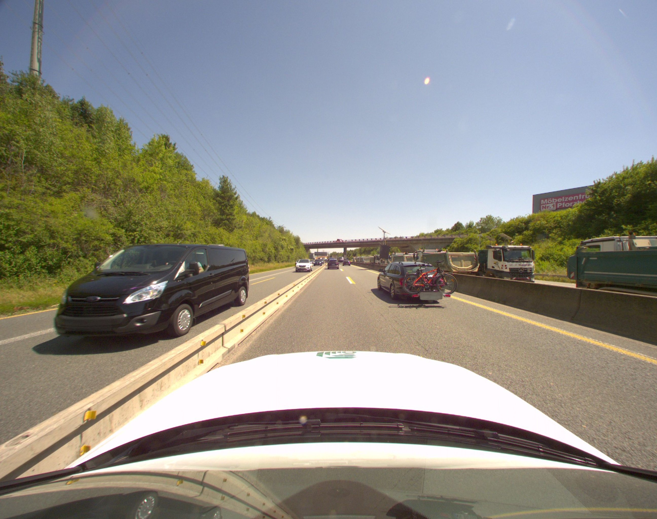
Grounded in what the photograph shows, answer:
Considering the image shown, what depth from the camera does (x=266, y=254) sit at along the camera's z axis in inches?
1858

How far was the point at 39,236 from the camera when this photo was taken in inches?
416

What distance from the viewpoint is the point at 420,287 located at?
7641 millimetres

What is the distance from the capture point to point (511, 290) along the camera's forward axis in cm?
833

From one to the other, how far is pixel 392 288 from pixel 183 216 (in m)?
21.9

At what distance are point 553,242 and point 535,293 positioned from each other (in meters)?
41.5

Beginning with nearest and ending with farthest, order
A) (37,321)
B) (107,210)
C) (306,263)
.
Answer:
1. (37,321)
2. (107,210)
3. (306,263)

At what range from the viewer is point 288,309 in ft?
25.0

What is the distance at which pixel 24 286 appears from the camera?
31.6 feet

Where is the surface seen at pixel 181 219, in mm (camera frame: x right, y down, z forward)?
(-14483, -3628, 23539)

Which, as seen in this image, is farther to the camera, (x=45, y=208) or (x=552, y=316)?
(x=45, y=208)

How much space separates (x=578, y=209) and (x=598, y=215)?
9.41 feet

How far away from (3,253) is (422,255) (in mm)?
27299

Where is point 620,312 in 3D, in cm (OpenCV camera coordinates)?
(602, 113, 515)

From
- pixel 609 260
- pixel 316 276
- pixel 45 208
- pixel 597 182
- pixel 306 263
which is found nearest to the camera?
pixel 609 260

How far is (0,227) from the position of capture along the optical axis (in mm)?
9515

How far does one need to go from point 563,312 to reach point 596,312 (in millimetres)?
708

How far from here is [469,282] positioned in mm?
10958

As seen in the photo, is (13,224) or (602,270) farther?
(13,224)

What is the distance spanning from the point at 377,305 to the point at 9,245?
47.0 ft

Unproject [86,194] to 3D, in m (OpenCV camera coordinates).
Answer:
(-15.23, -3.89, 15.20)

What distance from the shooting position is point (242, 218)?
50.5m

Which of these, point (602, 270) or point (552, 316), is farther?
point (602, 270)
